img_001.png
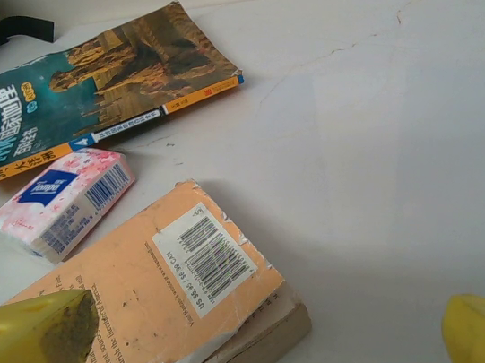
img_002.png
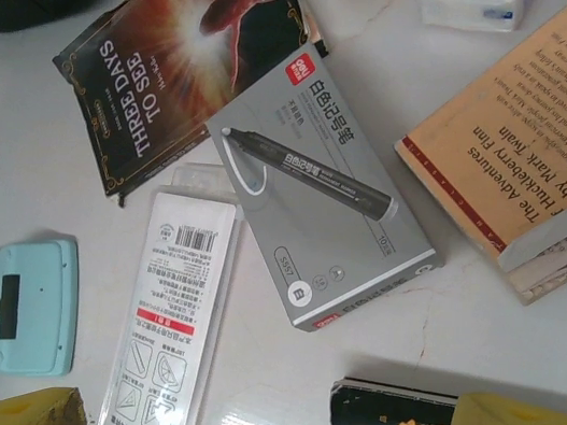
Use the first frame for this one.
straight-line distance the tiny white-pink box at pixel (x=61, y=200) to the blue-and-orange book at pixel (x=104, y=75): 16 centimetres
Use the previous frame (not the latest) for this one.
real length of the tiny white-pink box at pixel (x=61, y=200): 8 centimetres
